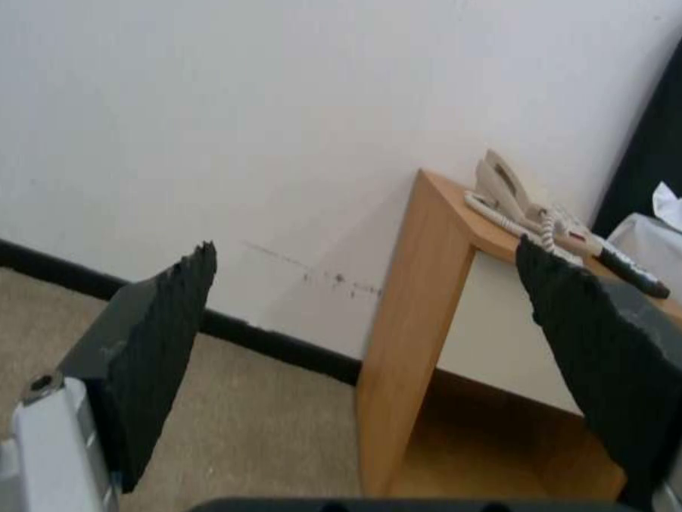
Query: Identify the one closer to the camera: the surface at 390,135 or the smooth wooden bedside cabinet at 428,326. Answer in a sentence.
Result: From the camera's viewpoint, the closer of the surface at 390,135 and the smooth wooden bedside cabinet at 428,326 is the smooth wooden bedside cabinet at 428,326.
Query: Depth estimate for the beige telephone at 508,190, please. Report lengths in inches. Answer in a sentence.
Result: In camera coordinates, the beige telephone at 508,190 has a depth of 23.9 in.
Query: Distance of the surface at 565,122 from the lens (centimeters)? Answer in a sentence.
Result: The range from the camera to the surface at 565,122 is 75.7 cm.
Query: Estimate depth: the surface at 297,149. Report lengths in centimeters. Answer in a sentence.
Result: The estimated depth of the surface at 297,149 from the camera is 76.4 cm.
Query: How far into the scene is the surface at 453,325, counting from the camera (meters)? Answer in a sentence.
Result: The depth of the surface at 453,325 is 0.523 m.
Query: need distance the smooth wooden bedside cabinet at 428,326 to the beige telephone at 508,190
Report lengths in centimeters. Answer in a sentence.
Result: Measured point to point, the smooth wooden bedside cabinet at 428,326 and the beige telephone at 508,190 are 21.8 cm apart.
